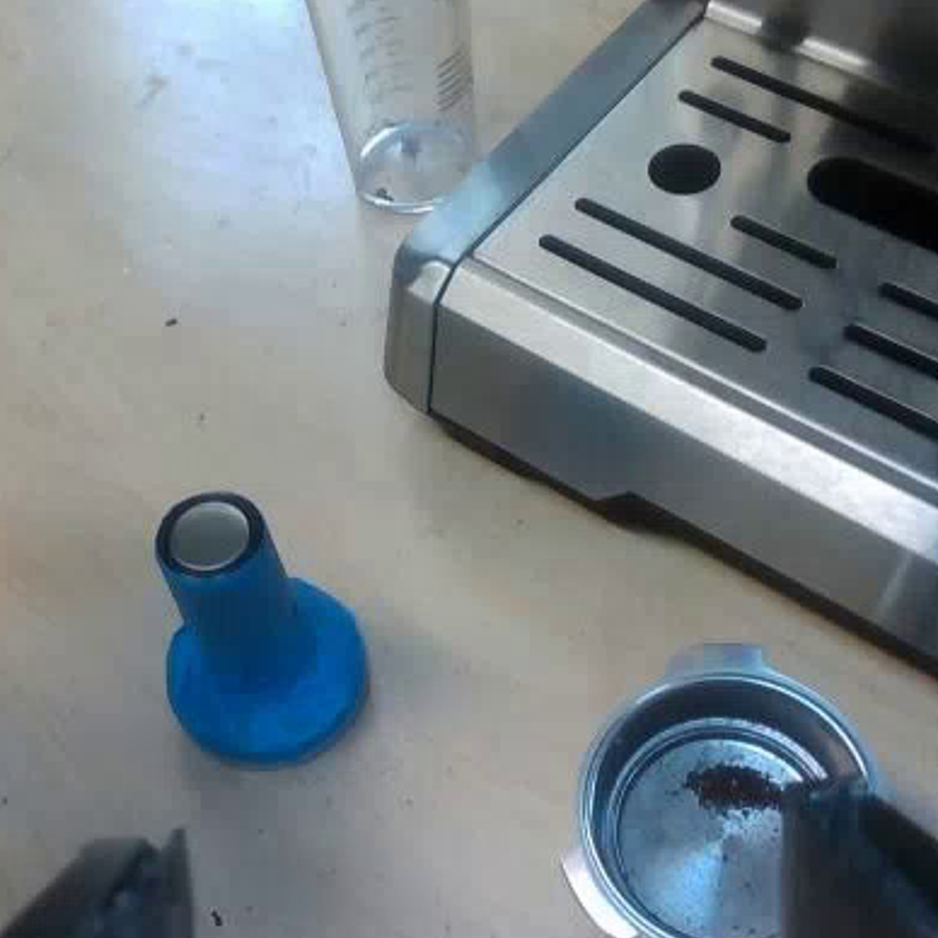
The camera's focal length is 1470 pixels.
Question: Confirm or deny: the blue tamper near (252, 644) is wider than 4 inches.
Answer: No.

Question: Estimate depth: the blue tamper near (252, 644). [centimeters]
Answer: I'd say 34.3 centimeters.

